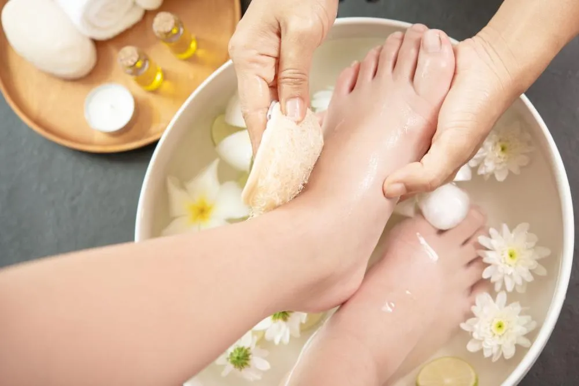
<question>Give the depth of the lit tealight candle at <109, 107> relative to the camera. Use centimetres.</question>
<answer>59 centimetres.</answer>
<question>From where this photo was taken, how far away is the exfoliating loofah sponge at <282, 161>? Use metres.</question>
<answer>0.44 metres.</answer>
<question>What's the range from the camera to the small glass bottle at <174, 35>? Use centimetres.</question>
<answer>56 centimetres.</answer>
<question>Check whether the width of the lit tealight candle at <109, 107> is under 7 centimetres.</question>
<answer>Yes.</answer>
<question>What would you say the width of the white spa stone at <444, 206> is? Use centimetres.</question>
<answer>4 centimetres.</answer>
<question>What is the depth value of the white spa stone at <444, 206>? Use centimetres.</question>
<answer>55 centimetres.</answer>
